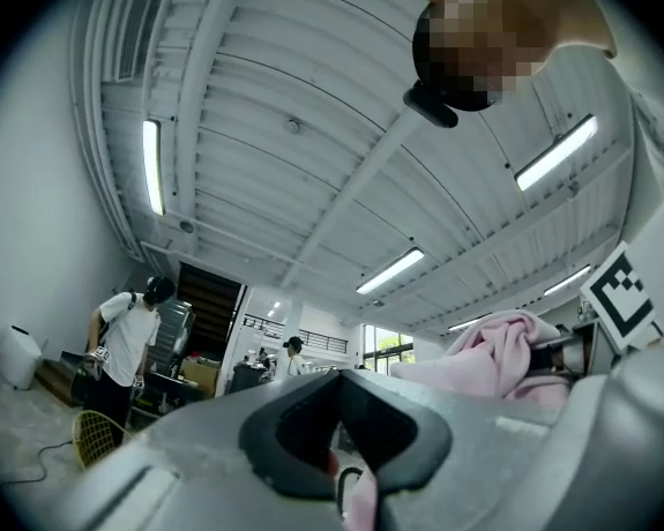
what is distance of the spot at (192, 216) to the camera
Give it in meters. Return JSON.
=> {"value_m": 1.91}
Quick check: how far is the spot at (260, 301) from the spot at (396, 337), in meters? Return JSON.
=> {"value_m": 4.92}
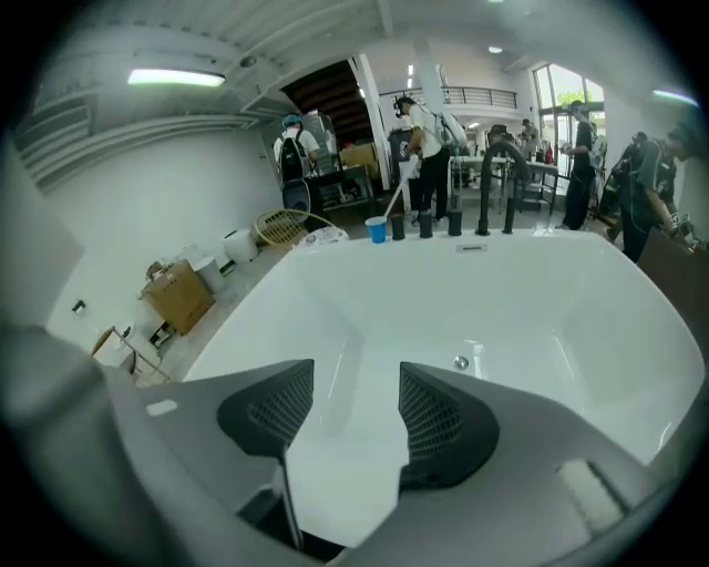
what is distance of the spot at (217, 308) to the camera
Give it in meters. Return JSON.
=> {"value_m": 1.58}
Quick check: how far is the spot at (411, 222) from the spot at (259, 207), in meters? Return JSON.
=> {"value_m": 3.10}
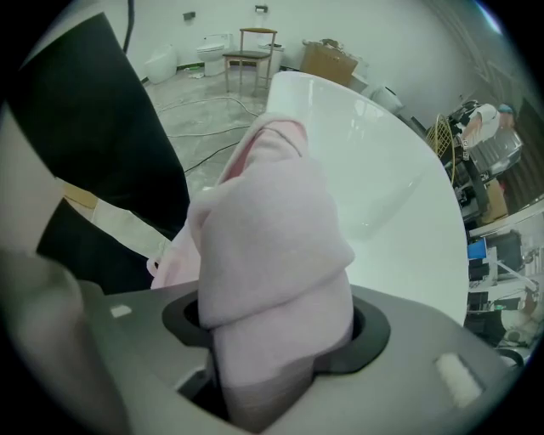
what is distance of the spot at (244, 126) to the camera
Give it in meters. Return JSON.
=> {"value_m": 0.86}
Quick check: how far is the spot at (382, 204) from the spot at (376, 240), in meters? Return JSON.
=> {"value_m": 0.18}
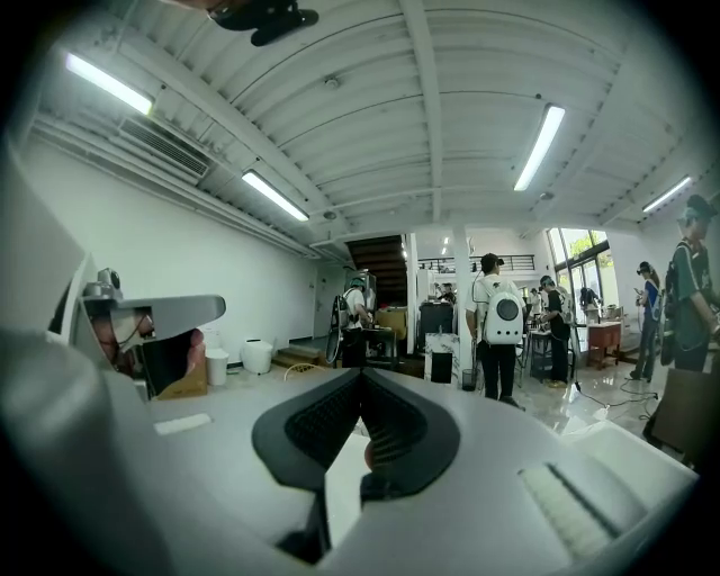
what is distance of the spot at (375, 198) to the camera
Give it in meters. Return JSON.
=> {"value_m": 2.15}
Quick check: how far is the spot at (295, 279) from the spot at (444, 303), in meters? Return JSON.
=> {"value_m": 3.29}
